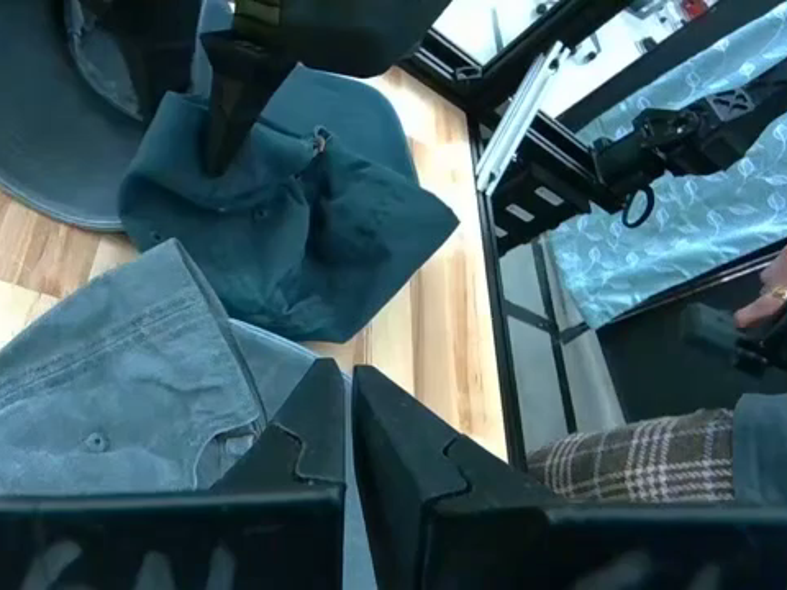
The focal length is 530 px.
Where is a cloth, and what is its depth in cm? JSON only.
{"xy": [310, 230], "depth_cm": 31.7}
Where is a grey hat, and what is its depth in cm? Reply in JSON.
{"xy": [122, 402], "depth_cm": 23.9}
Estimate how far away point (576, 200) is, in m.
0.689
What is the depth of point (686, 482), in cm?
68.3
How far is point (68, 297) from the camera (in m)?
0.251
